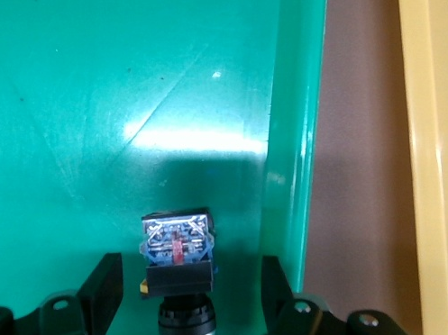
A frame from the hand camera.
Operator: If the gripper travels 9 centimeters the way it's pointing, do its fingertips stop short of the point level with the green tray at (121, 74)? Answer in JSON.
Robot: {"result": false}
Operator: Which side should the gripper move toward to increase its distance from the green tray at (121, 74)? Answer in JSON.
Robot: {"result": "right"}
